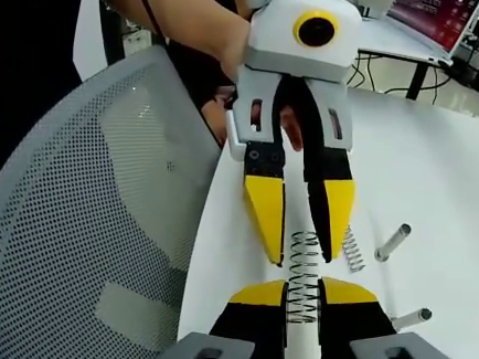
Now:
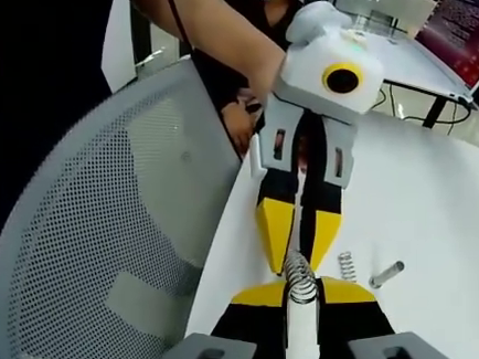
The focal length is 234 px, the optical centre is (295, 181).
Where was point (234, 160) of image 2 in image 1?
[214, 148]
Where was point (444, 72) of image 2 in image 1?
[420, 40]
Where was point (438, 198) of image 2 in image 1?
[433, 163]
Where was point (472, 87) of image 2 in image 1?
[450, 50]
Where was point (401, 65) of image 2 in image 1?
[376, 37]
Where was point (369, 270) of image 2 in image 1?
[372, 242]
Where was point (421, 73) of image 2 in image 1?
[397, 42]
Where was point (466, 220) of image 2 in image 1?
[465, 183]
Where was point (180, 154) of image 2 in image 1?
[154, 139]
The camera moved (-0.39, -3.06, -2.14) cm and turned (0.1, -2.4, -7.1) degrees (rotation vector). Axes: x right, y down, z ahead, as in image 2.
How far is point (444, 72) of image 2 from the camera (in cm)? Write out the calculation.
Same point in image 1: (420, 40)
Lens distortion: too large to triangulate
Depth ≈ 42.9 cm
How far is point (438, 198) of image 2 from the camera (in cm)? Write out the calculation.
Same point in image 1: (433, 163)
Lens distortion: too large to triangulate
Depth ≈ 37.4 cm
